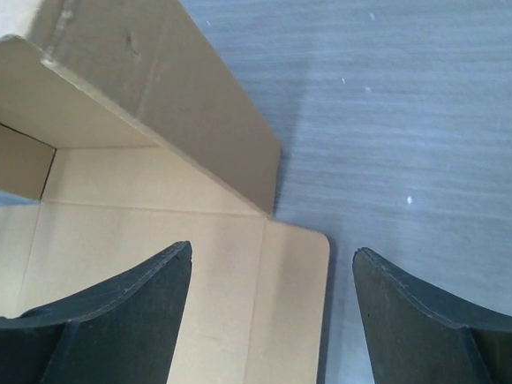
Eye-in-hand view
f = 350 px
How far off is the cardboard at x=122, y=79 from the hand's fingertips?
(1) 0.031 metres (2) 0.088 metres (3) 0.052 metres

(2)

